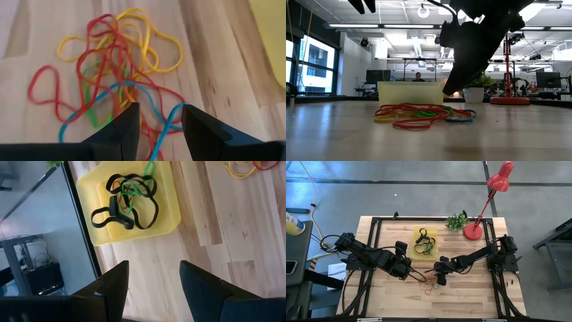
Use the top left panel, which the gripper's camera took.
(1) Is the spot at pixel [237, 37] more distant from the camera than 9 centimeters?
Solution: Yes
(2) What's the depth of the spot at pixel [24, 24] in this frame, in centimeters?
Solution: Roughly 20.0 centimeters
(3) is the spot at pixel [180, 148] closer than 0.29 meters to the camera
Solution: Yes
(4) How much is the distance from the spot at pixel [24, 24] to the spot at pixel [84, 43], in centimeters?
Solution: Roughly 9.2 centimeters
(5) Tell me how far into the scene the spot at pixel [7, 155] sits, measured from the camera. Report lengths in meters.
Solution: Roughly 0.036 meters
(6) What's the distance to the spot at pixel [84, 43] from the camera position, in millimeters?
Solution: Roughly 177 millimeters
